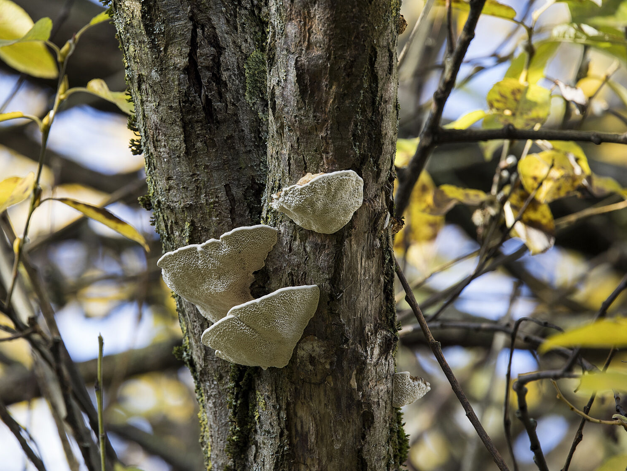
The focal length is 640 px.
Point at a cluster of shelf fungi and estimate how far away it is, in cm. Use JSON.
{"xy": [283, 305], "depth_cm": 29.0}
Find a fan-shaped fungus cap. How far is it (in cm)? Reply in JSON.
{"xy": [218, 269], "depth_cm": 30.4}
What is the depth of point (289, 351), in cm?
30.4
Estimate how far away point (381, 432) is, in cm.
32.0
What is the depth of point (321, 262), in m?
0.30
